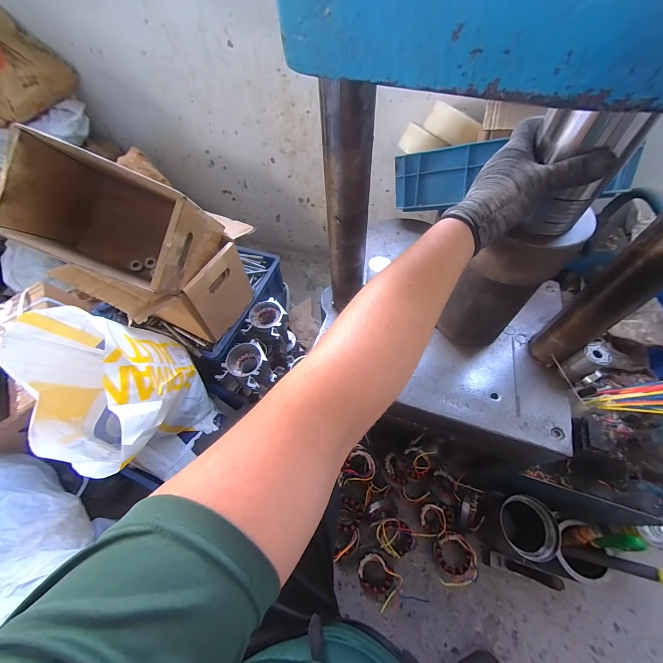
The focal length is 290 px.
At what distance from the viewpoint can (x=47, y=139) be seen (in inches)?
20.28

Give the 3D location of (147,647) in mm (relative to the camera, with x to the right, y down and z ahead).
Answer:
(-83, 142, 128)

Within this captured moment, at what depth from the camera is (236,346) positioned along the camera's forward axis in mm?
768

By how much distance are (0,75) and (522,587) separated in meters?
2.053

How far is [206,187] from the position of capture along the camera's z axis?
1.265m

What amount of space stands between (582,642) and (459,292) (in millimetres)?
856

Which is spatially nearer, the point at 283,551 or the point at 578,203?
the point at 283,551

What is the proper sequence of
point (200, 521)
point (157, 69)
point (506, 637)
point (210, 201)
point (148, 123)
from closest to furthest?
point (200, 521)
point (506, 637)
point (157, 69)
point (148, 123)
point (210, 201)

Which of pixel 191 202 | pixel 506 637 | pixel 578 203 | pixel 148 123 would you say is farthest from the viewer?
pixel 148 123

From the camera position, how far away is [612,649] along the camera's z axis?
628mm

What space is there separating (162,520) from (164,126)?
1383 mm

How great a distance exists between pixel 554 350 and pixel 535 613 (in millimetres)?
655

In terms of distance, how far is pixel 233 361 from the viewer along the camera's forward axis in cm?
76.1

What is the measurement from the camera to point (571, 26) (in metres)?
0.177

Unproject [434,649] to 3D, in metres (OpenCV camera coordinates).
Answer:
(0.234, 0.719, 0.647)

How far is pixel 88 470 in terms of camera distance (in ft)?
1.366

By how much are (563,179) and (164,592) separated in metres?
0.428

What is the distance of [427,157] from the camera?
24.77 inches

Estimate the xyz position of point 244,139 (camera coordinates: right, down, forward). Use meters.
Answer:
(-0.310, -0.687, 1.020)

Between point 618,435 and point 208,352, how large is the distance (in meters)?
0.900

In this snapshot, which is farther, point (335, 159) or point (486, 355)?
point (486, 355)

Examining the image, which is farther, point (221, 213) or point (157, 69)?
point (221, 213)

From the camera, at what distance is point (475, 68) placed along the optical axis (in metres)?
0.212
